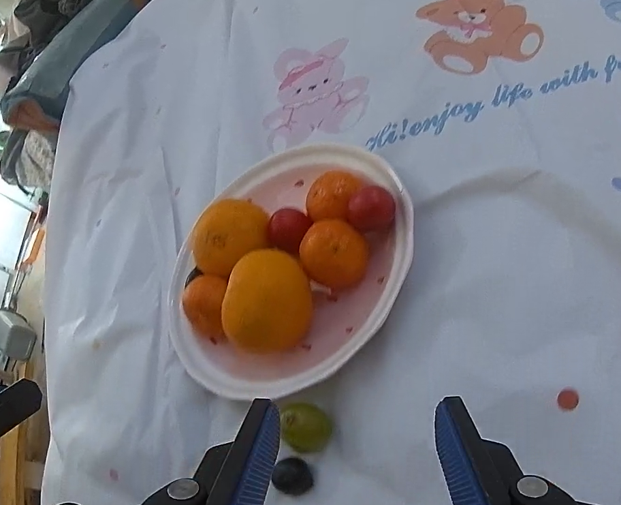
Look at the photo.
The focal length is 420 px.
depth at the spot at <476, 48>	30.5 centimeters
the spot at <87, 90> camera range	52.5 centimeters
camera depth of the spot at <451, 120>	28.4 centimeters
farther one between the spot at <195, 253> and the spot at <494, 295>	the spot at <195, 253>
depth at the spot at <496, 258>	22.0 centimeters
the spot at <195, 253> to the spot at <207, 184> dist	11.9 centimeters
